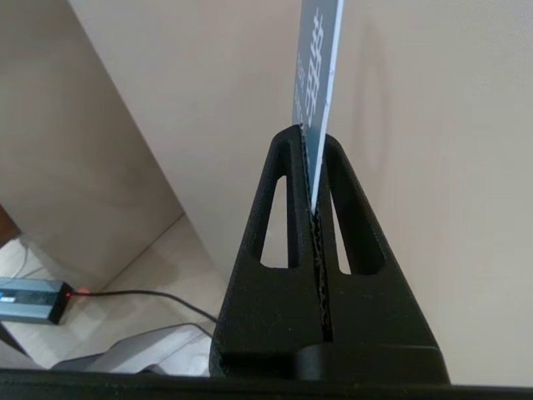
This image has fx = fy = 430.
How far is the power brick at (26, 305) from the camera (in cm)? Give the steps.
Physical size ≈ 10.2 cm
Endpoints: (25, 322), (28, 279)
Size in pixels = √((28 - 25)² + (322 - 279)²) = 43 px
Distance from the camera = focal length · physical size / size in pixels = 430 · 10.2 / 43 = 102.0 cm
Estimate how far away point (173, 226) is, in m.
1.176
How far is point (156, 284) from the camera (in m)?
1.068
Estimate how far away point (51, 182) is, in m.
0.877
